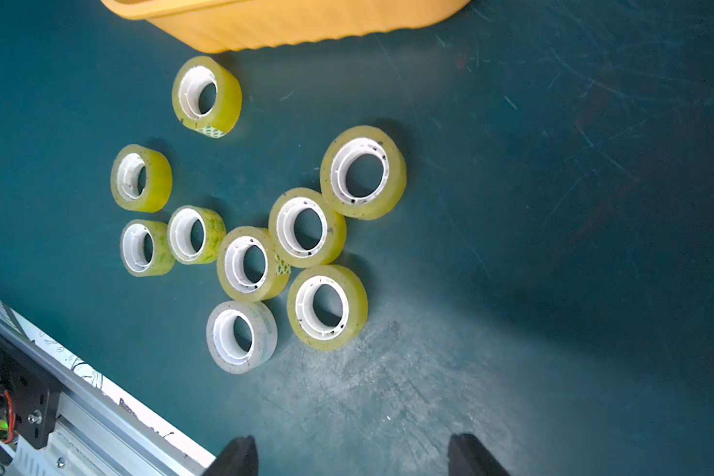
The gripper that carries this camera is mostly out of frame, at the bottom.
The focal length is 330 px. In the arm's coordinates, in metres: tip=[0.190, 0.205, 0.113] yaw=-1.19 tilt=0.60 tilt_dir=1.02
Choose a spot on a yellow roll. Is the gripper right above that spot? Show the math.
Yellow roll: pixel (246, 291)
Going straight down, the gripper lands at: (411, 374)
Offset right in the image: about -0.107 m
Offset up in the image: about 0.045 m
Image right, in the arm's axes = (cos(yaw), sin(yaw)) = (cos(-1.19), sin(-1.19)) = (0.372, -0.928)
Image up, in the arm's axes = (-sin(yaw), cos(yaw)) = (0.928, 0.372)
Move = offset right * image right + offset up * image up = -0.107 * (0.372, -0.928) + 0.045 * (0.928, 0.372) = (0.002, 0.116) m
Target = tip + move = (0.190, 0.205) + (0.002, 0.116) = (0.192, 0.321) m
Length of the move = sqrt(0.002^2 + 0.116^2) = 0.116 m
Lined up (within 0.02 m)? 0.116 >= 0.02, so no
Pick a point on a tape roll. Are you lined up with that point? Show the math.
Tape roll: pixel (201, 73)
Going straight down, the gripper lands at: (411, 374)
Offset right in the image: about -0.148 m
Offset up in the image: about 0.191 m
Image right, in the arm's axes = (cos(yaw), sin(yaw)) = (cos(-1.19), sin(-1.19)) = (0.372, -0.928)
Image up, in the arm's axes = (-sin(yaw), cos(yaw)) = (0.928, 0.372)
Move = offset right * image right + offset up * image up = -0.148 * (0.372, -0.928) + 0.191 * (0.928, 0.372) = (0.122, 0.208) m
Target = tip + move = (0.190, 0.205) + (0.122, 0.208) = (0.312, 0.413) m
Length of the move = sqrt(0.122^2 + 0.208^2) = 0.241 m
Lined up (within 0.02 m)? 0.241 >= 0.02, so no
